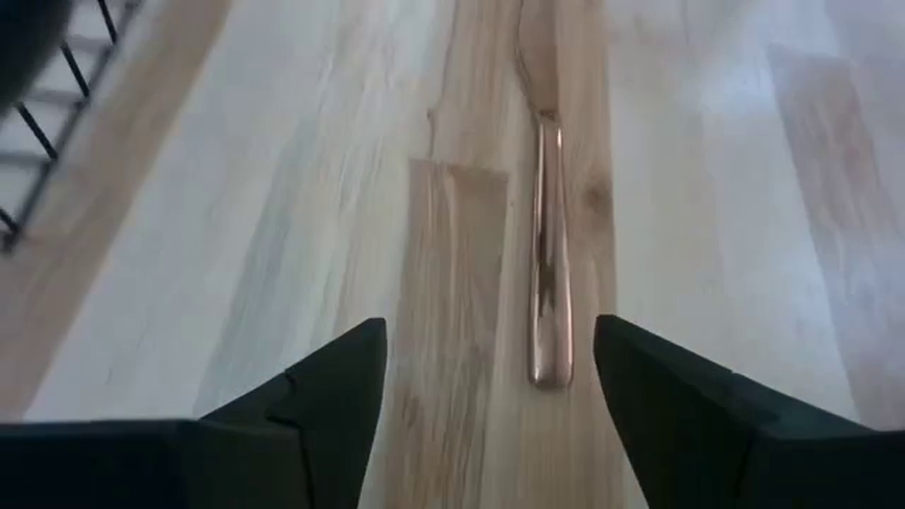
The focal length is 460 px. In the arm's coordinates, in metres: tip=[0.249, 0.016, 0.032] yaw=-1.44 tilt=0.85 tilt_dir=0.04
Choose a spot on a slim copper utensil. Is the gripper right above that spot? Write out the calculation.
Slim copper utensil: at (552, 354)
Going straight down, the gripper lands at: (471, 385)
Error right in the picture ≈ 0.029 m
Error up in the picture ≈ 0.011 m
Picture right, in the arm's axes = (cos(yaw), sin(yaw)) = (cos(-1.44), sin(-1.44)) = (0.130, -0.991)
Picture up, in the arm's axes = (-sin(yaw), cos(yaw)) = (0.991, 0.130)
Move = error right × picture right + error up × picture up = 0.029 × (0.130, -0.991) + 0.011 × (0.991, 0.130) = (0.015, -0.027) m
Target = tip + move = (0.249, 0.016) + (0.015, -0.027) = (0.264, -0.011) m
Length of the move = √(0.015² + (-0.027)²) = 0.031 m
Lined up (within 0.02 m)? 0.031 ≥ 0.02, so no
